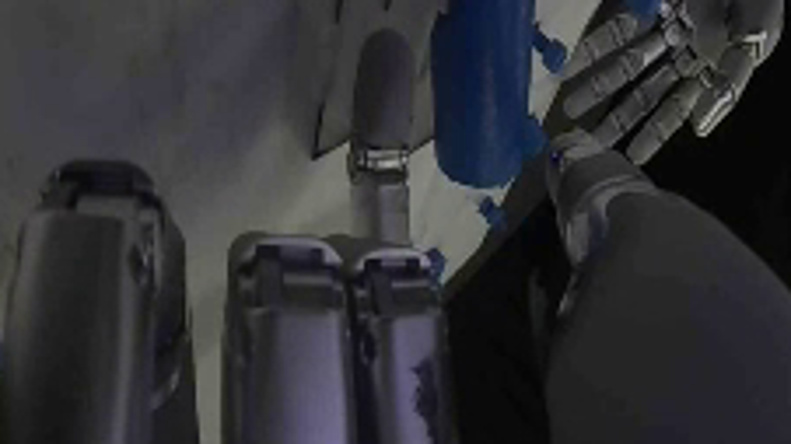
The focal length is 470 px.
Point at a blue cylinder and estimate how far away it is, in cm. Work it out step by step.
Location: (481, 50)
Endpoints: (430, 60), (528, 66)
Size in the image = sqrt((528 - 430)^2 + (66 - 60)^2) = 98 px
Real size ≈ 2.9 cm
Depth = focal length * real size / size in the image = 470 * 2.9 / 98 = 13.9 cm
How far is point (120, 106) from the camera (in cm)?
8.1
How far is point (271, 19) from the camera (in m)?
0.103
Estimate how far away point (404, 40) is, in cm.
12.4
